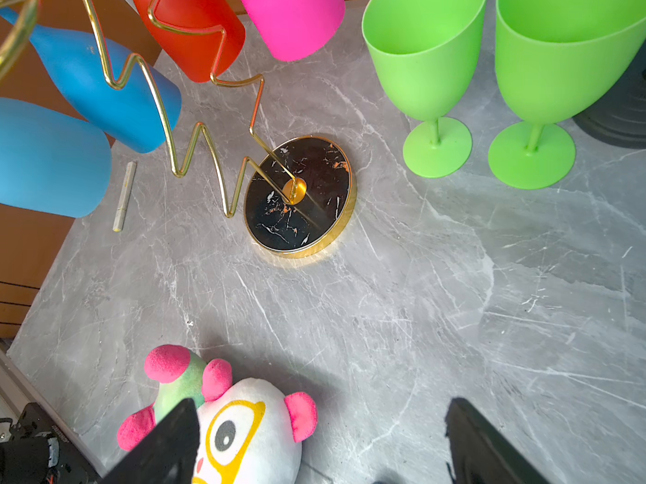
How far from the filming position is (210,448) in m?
0.273

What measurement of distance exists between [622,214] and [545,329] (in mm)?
116

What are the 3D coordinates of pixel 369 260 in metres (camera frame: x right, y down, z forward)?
(0.052, 0.020, 0.349)

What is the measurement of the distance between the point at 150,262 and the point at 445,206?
441 millimetres

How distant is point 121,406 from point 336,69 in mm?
541

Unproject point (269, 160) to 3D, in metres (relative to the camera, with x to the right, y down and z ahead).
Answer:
(-0.074, -0.106, 0.428)

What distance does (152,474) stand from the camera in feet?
0.232

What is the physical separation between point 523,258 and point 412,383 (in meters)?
0.151

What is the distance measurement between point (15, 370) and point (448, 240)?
734 millimetres

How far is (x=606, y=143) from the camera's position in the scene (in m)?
0.292

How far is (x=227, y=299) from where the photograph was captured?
411mm

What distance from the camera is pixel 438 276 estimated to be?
315 mm

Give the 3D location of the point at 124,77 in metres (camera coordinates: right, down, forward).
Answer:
(-0.128, -0.100, 0.198)

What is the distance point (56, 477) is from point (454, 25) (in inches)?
26.68

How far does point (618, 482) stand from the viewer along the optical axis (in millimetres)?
226

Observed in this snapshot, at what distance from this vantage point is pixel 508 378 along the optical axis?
0.268 metres

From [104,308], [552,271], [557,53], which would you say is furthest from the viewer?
[104,308]

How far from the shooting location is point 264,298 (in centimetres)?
38.8

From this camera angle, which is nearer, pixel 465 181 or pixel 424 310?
pixel 424 310

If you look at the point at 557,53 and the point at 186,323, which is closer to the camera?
the point at 557,53

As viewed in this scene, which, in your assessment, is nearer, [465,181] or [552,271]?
[552,271]

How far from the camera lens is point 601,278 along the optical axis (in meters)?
0.264

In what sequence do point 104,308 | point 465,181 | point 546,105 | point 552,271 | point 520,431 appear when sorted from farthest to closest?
point 104,308 → point 465,181 → point 552,271 → point 520,431 → point 546,105
